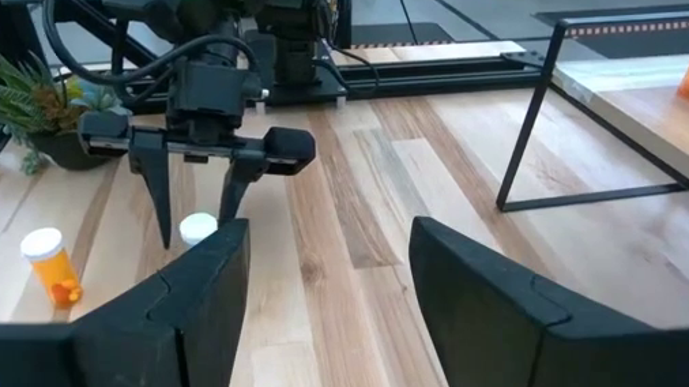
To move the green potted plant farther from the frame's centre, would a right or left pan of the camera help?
Right

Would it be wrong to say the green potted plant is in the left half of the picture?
No

